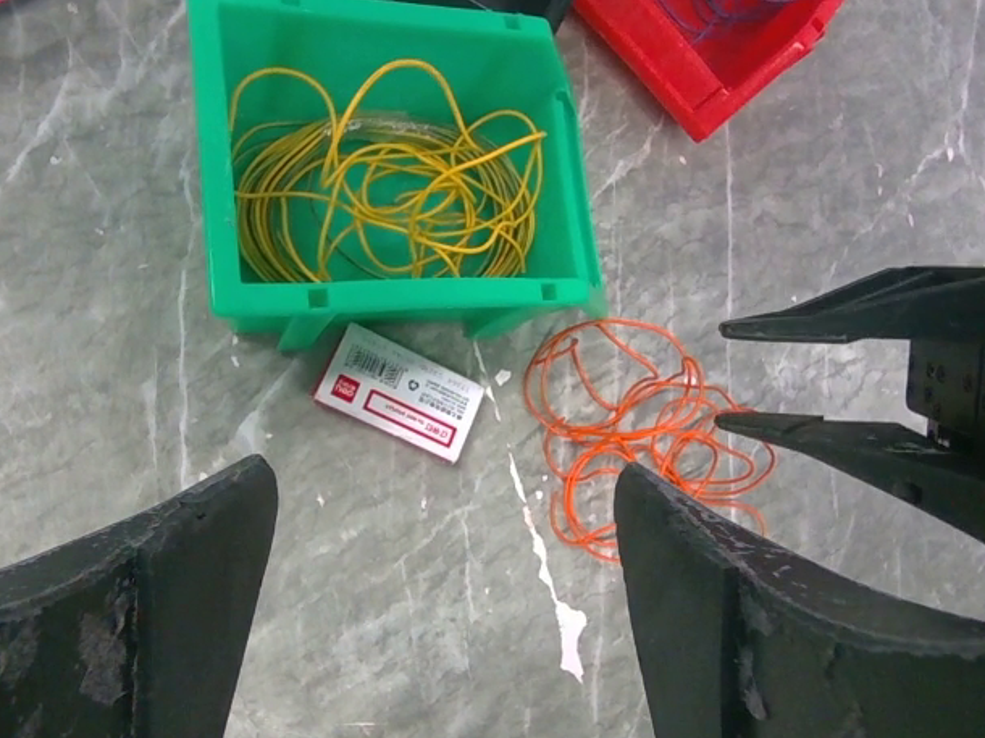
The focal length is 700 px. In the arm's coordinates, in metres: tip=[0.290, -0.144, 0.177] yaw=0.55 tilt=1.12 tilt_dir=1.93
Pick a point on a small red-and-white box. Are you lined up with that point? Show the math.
Small red-and-white box: pixel (385, 385)
Where the gripper would land, going straight down: (315, 498)
Gap right in the image ~ 0.024 m
Gap up in the image ~ 0.049 m
Image right, in the arm's axes = (cos(yaw), sin(yaw)) = (cos(0.55), sin(0.55)) = (0.853, 0.523)
Image up, in the arm's axes = (-sin(yaw), cos(yaw)) = (-0.523, 0.853)
Move = gap right * image right + gap up * image up = 0.024 * (0.853, 0.523) + 0.049 * (-0.523, 0.853) = (-0.005, 0.054) m
Target = tip + move = (0.290, -0.144) + (-0.005, 0.054) = (0.285, -0.090) m
Length of the move = sqrt((-0.005)**2 + 0.054**2) = 0.054 m
Lined up (within 0.02 m)? 0.054 >= 0.02, so no
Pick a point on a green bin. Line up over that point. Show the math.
Green bin: pixel (323, 36)
Where the gripper would land, going straight down: (315, 498)
Gap right in the image ~ -0.019 m
Gap up in the image ~ 0.170 m
Image right, in the arm's axes = (cos(yaw), sin(yaw)) = (cos(0.55), sin(0.55)) = (0.853, 0.523)
Image up, in the arm's axes = (-sin(yaw), cos(yaw)) = (-0.523, 0.853)
Move = gap right * image right + gap up * image up = -0.019 * (0.853, 0.523) + 0.170 * (-0.523, 0.853) = (-0.105, 0.135) m
Target = tip + move = (0.290, -0.144) + (-0.105, 0.135) = (0.185, -0.009) m
Length of the move = sqrt((-0.105)**2 + 0.135**2) = 0.171 m
Already lined up (within 0.02 m)? 0.171 >= 0.02, so no
